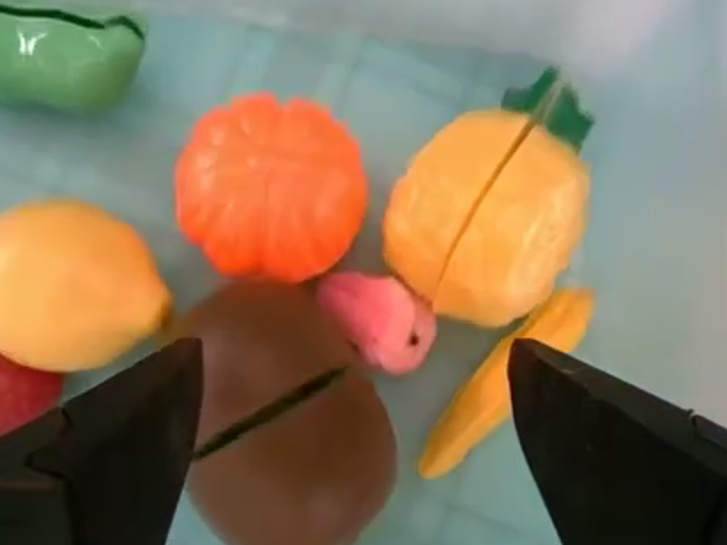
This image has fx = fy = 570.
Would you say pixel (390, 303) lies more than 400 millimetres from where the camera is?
no

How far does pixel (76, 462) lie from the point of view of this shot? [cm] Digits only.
5.9

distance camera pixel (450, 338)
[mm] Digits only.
173

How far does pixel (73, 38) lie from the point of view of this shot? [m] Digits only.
0.149

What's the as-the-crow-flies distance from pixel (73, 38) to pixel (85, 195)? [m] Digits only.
0.047

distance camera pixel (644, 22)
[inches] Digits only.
8.1

